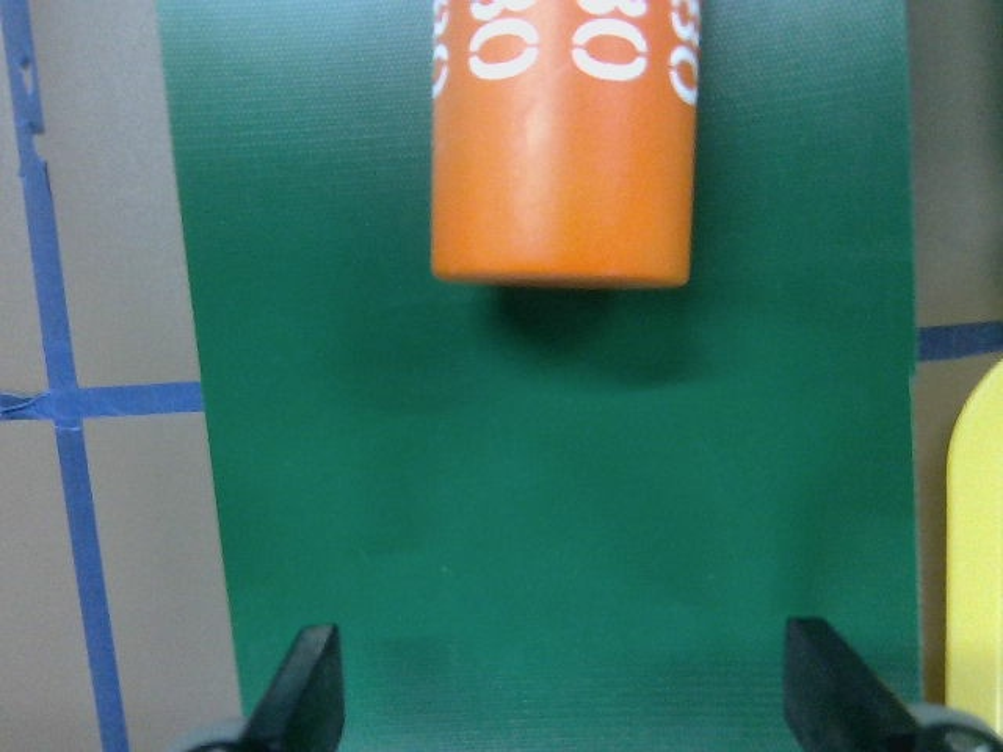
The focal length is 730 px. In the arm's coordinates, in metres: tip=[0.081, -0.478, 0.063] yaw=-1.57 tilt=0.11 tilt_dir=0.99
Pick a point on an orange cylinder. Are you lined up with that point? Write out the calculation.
Orange cylinder: at (566, 97)
Going straight down, the gripper lands at: (558, 638)
Gap right in the image ≈ 0.004 m
Gap up in the image ≈ 0.103 m
Image right, in the arm's axes = (cos(yaw), sin(yaw)) = (cos(-1.57), sin(-1.57)) = (0.001, -1.000)
Image up, in the arm's axes = (-sin(yaw), cos(yaw)) = (1.000, 0.001)
Move = gap right × image right + gap up × image up = 0.004 × (0.001, -1.000) + 0.103 × (1.000, 0.001) = (0.103, -0.004) m
Goal = tip + move = (0.081, -0.478) + (0.103, -0.004) = (0.184, -0.482) m
Length of the move = √(0.103² + (-0.004)²) = 0.103 m
Lined up (within 0.02 m)? 0.103 ≥ 0.02, so no
